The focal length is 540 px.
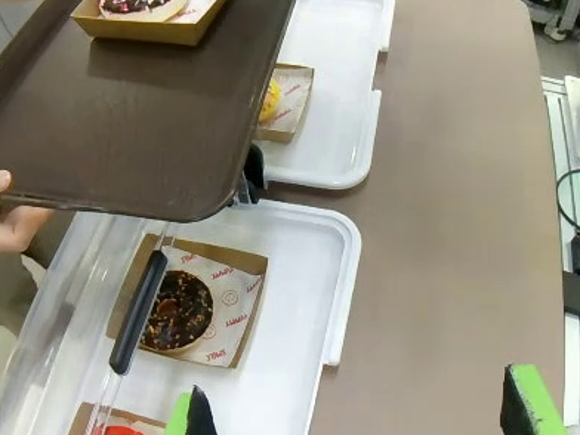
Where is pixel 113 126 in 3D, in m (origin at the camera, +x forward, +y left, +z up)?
(0.446, 0.154, 0.079)

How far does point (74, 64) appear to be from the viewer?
506mm

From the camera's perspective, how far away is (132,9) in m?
0.483

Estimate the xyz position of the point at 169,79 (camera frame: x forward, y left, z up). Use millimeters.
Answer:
(474, 111, 127)

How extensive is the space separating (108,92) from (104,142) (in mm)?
65

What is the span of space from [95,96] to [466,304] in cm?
44.3

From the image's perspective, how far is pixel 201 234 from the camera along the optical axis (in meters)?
0.619

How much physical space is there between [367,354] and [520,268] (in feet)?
0.700

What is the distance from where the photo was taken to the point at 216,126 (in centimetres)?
43.5

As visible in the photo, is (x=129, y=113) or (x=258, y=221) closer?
(x=129, y=113)

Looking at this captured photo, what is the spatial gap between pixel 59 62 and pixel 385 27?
0.515 meters

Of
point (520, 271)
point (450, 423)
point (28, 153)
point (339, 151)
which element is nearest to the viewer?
point (28, 153)

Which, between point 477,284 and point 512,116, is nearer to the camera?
point 477,284

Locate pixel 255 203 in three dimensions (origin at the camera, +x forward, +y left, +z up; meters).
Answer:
(0.621, 0.040, 0.016)

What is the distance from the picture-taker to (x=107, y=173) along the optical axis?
1.362 feet

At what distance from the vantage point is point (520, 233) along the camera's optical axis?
2.023 feet

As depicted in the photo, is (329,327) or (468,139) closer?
(329,327)

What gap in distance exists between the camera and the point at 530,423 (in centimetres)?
10.8

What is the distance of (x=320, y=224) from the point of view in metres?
0.608

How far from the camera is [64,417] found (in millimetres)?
488

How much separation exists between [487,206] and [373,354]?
24.6cm

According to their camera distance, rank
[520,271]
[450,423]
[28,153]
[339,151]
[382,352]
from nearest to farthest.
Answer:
[28,153], [450,423], [382,352], [520,271], [339,151]

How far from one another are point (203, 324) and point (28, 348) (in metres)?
0.187
